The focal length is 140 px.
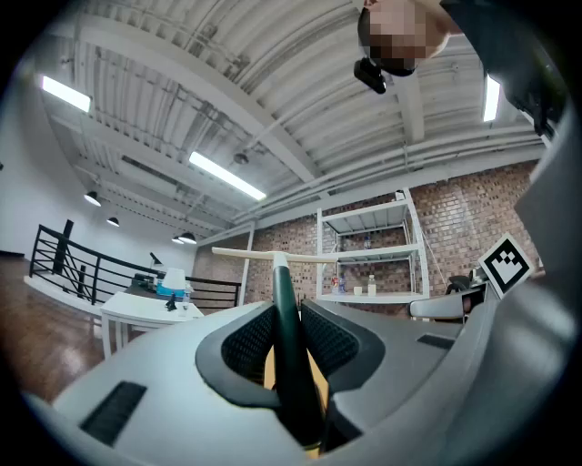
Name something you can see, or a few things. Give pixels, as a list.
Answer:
- blade bar (270, 257)

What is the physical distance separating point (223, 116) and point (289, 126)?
0.960m

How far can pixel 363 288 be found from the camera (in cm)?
169.3

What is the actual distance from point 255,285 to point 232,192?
236.4 cm

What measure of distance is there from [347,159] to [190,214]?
185.19 inches

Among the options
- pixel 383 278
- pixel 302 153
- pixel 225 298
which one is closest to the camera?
pixel 383 278

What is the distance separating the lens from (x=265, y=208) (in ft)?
10.622

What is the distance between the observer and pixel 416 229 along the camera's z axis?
39.67 inches

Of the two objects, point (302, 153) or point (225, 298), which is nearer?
point (302, 153)

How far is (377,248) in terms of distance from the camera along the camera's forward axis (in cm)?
178.2

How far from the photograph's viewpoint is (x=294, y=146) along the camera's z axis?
1.858m

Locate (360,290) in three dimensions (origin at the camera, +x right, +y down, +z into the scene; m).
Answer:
(0.680, 0.581, 1.217)

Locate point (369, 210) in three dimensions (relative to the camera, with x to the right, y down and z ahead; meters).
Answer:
(0.818, -0.228, 1.323)

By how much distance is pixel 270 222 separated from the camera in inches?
143.46

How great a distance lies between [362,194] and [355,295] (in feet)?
5.957

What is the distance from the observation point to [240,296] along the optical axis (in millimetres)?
3354

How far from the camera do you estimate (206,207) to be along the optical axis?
365.4cm

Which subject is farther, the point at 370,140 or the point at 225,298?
the point at 225,298
